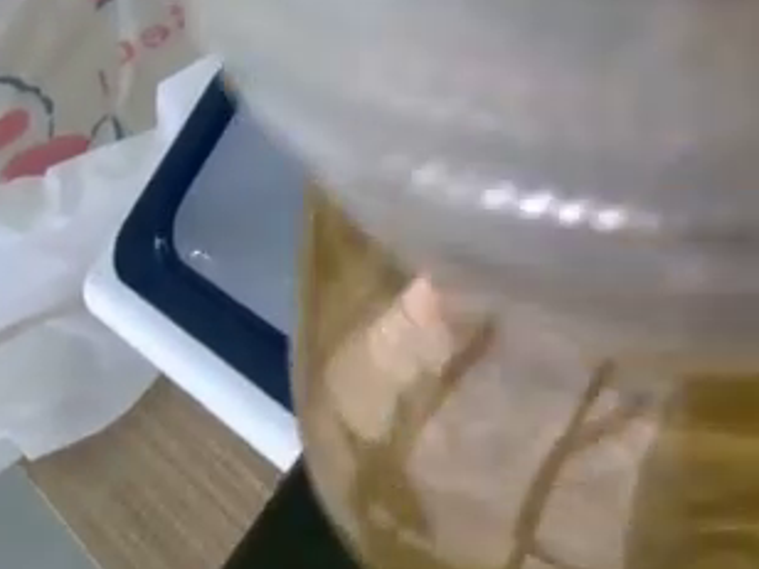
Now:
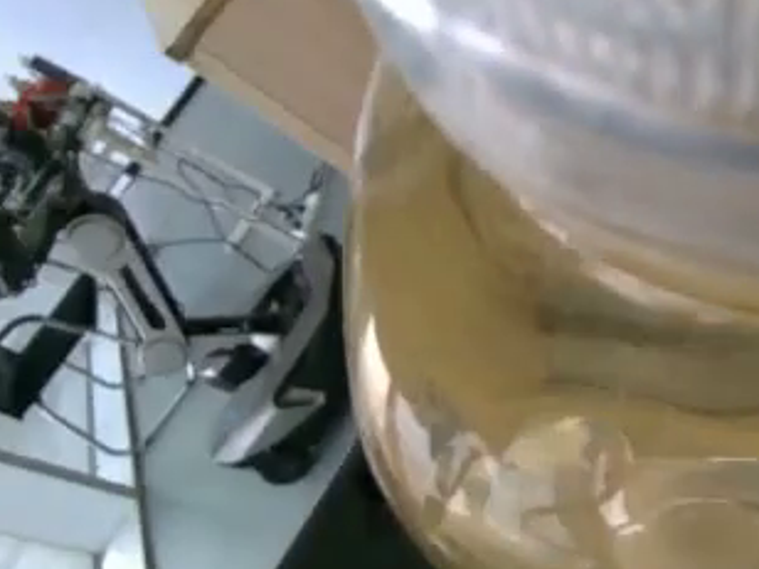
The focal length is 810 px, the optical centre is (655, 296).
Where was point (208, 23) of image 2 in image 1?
out of view
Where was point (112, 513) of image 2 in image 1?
out of view
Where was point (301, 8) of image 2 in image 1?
out of view
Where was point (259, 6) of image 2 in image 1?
out of view
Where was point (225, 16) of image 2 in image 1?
out of view
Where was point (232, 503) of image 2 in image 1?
out of view
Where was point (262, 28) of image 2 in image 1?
out of view
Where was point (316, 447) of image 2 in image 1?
out of view
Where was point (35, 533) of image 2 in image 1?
out of view
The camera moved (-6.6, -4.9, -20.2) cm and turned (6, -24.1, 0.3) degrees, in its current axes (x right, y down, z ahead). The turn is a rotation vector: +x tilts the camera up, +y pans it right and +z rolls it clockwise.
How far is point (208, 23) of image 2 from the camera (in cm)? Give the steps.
In image 1: out of view, so can't triangulate
Depth ≈ 77.6 cm
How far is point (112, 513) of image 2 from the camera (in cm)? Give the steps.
In image 1: out of view, so can't triangulate
Depth ≈ 239.3 cm
